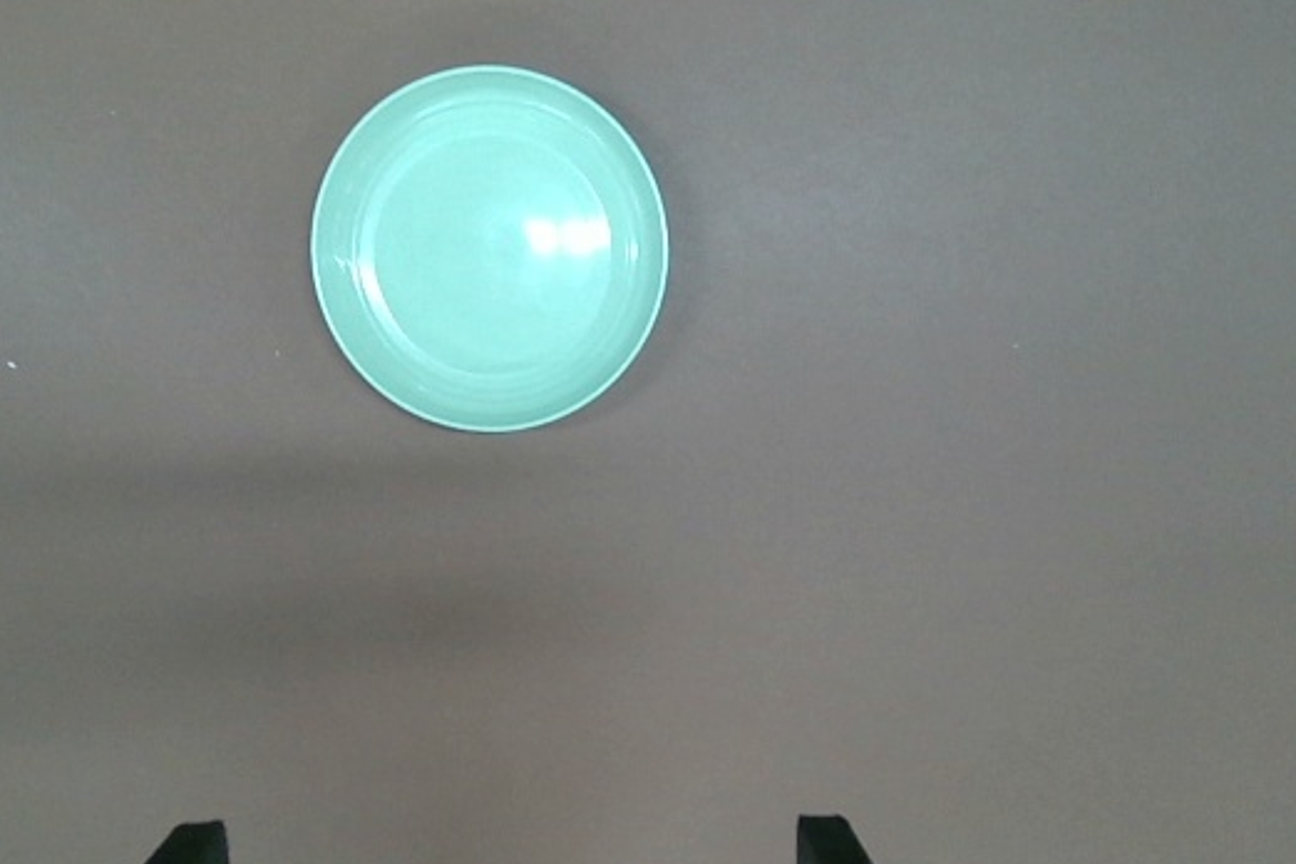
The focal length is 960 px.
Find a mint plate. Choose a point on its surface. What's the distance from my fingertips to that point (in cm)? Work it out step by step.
Where the fingertips would meet: pixel (513, 835), depth ~ 16.4 cm
Mint plate: pixel (487, 249), depth ~ 55.1 cm
Forward = object depth - fingertip depth = 55.1 - 16.4 = 38.7 cm
Right of the fingertips ~ -4.0 cm
Down from the fingertips ~ -19.5 cm
Straight-line distance = sqrt(forward**2 + right**2 + down**2) = sqrt(38.7**2 + (-4.0)**2 + (-19.5)**2) = 43.5 cm
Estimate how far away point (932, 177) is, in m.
0.54
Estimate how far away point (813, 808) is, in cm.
61.0
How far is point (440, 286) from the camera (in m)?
0.56
